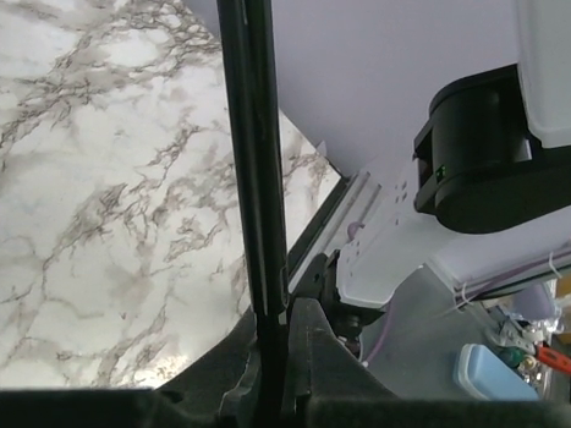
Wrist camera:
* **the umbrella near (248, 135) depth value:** 8 cm
